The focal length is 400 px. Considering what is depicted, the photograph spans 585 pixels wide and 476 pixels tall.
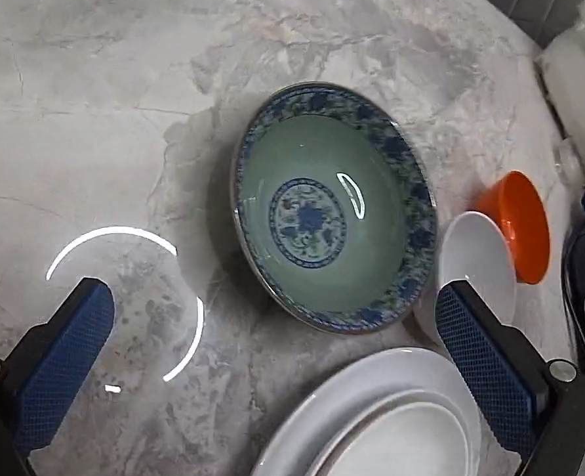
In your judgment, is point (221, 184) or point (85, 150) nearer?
point (85, 150)

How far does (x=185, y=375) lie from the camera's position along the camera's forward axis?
0.21m

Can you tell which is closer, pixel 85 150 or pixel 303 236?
pixel 85 150

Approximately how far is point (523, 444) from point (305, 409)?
0.16 m

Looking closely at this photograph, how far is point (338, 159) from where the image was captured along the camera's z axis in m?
0.27

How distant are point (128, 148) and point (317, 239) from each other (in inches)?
5.12

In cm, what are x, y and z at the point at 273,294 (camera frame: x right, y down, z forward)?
(-0.9, 2.7, 19.3)

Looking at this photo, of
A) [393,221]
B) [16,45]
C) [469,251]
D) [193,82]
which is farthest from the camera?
[469,251]

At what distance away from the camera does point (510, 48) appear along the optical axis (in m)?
0.56

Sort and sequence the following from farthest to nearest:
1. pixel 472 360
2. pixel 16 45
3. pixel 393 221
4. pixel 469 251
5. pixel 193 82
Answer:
pixel 469 251 → pixel 393 221 → pixel 193 82 → pixel 16 45 → pixel 472 360

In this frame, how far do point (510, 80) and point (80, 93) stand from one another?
1.881ft

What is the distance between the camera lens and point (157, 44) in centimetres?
23.2

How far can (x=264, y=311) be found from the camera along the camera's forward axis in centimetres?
24.5

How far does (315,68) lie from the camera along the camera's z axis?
30.1 cm

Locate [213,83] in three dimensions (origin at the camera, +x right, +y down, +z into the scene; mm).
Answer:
(-52, -101, 250)

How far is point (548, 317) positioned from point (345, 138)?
0.40 m

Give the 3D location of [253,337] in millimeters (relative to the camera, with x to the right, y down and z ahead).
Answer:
(-23, 60, 239)

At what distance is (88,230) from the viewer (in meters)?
0.20

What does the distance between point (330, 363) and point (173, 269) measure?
0.397ft

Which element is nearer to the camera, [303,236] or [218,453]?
[218,453]

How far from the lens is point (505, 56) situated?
53.0 centimetres

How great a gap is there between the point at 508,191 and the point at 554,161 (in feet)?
0.90

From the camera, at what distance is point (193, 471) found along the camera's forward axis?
8.04 inches
